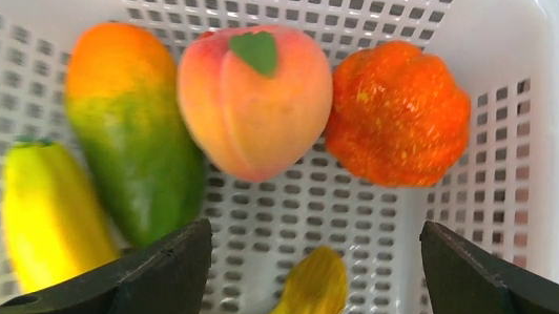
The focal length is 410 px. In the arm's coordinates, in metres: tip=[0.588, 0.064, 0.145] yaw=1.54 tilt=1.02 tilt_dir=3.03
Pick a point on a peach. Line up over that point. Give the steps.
Peach: at (255, 120)
Going straight down, the gripper lands at: (294, 235)
Offset right in the image ≈ -0.022 m
Offset up in the image ≈ 0.047 m
Image right, in the arm's axes = (cos(yaw), sin(yaw)) = (cos(1.54), sin(1.54)) = (0.031, 1.000)
Image up, in the arm's axes = (-sin(yaw), cos(yaw)) = (-1.000, 0.031)
Move = offset right · image right + offset up · image up = -0.022 · (0.031, 1.000) + 0.047 · (-1.000, 0.031) = (-0.048, -0.021) m
New position = tip + move = (0.588, 0.064) + (-0.048, -0.021) = (0.540, 0.043) m
Distance to move = √((-0.048)² + (-0.021)²) = 0.052 m
Lined up already (within 0.02 m)? 0.052 ≥ 0.02, so no
